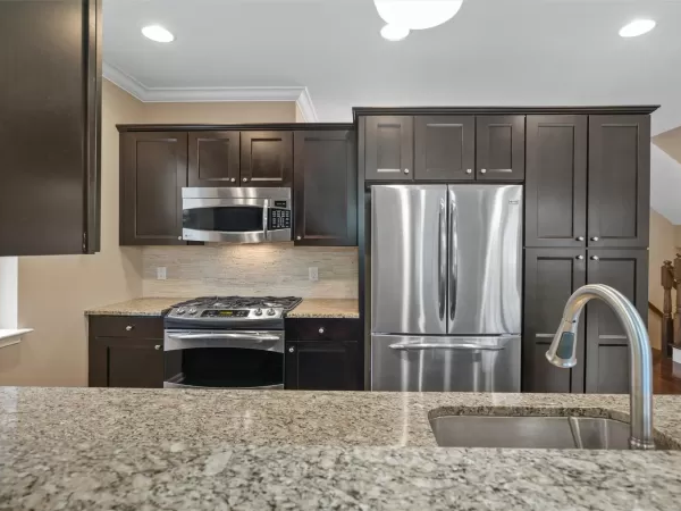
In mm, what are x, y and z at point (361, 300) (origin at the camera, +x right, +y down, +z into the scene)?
(147, 309, 2857)

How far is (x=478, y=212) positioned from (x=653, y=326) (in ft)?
16.4

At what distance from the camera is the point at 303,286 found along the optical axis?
3.54 meters

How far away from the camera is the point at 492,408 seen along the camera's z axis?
102 cm

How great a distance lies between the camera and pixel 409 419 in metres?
0.92

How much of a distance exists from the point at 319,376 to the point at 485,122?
2076 mm

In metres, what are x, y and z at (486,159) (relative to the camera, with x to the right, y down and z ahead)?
(1.00, -0.66, 2.81)

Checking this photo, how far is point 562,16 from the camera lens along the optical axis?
2309mm

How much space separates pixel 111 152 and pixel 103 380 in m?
1.67

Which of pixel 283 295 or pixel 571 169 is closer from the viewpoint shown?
pixel 571 169

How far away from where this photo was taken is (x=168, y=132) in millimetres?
3236

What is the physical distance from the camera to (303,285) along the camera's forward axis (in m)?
3.54

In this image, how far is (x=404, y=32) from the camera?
2.00 m

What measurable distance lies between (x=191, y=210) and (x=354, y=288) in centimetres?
144

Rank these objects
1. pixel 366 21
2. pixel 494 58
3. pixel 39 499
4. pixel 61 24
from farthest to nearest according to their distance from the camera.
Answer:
1. pixel 494 58
2. pixel 366 21
3. pixel 61 24
4. pixel 39 499

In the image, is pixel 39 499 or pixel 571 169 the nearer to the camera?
pixel 39 499

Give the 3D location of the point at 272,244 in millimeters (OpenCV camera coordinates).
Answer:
(-571, -92, 3534)

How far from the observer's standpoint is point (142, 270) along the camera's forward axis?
3613 mm

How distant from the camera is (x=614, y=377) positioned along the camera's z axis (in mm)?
2764

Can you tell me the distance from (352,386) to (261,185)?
1638 millimetres

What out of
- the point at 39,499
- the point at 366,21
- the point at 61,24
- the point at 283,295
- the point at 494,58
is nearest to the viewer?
the point at 39,499

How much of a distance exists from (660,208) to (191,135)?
6.24 metres

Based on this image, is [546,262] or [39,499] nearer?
[39,499]
